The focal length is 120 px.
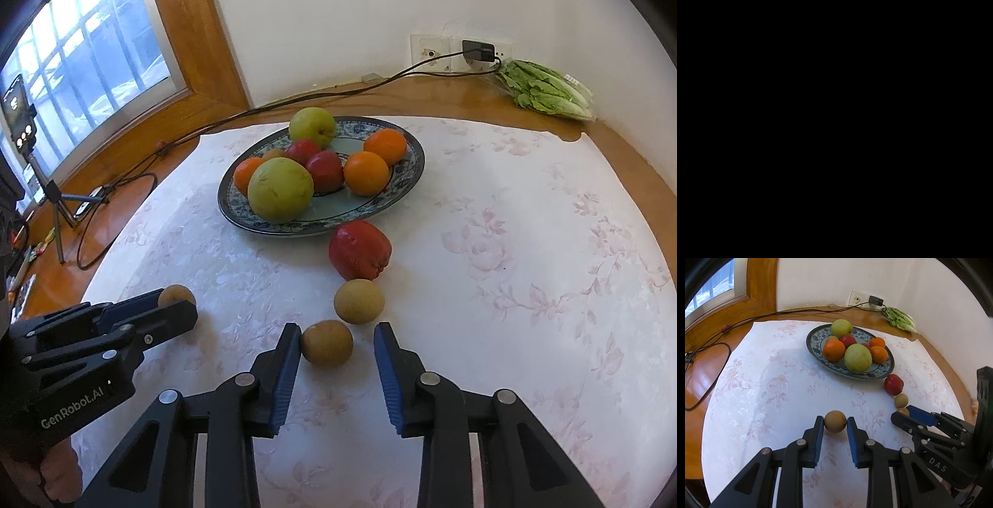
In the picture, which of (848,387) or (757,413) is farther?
(848,387)

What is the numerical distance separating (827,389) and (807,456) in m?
0.106

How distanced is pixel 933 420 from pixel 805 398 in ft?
0.602

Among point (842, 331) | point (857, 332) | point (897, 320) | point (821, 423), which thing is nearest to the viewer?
point (821, 423)

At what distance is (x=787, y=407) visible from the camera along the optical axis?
0.447ft

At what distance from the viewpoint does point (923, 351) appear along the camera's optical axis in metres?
0.339

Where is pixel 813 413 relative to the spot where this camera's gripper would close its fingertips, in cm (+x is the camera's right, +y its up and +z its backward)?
(-2.6, 0.6, -1.0)

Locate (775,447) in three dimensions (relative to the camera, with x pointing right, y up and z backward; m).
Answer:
(-0.065, -0.064, -0.106)

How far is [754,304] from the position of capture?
0.241 meters

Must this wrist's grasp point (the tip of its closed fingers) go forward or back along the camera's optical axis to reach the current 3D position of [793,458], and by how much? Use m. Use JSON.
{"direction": "back", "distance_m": 0.070}

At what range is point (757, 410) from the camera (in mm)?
124

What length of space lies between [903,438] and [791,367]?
0.656 feet

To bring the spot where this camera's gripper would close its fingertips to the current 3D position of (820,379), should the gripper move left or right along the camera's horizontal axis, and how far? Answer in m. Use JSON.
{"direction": "left", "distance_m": 0.020}

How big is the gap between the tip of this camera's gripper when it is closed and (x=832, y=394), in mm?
42

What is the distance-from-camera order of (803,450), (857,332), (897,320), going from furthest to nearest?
(897,320) → (857,332) → (803,450)

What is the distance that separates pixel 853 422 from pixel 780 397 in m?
0.096

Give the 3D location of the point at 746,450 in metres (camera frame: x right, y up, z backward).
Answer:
(-0.101, -0.070, -0.093)

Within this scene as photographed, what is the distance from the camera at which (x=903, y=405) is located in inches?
6.14

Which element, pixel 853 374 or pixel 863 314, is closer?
pixel 853 374

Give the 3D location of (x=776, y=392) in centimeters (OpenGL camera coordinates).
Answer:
(-7.8, -0.4, -14.4)

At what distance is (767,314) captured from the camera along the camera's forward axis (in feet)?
0.987

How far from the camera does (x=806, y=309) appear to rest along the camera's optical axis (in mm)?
367

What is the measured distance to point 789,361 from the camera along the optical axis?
180 mm

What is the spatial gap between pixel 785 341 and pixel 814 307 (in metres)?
0.304

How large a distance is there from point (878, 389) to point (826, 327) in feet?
0.579

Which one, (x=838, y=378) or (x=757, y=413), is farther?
(x=838, y=378)

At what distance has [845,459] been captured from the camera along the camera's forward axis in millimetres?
115
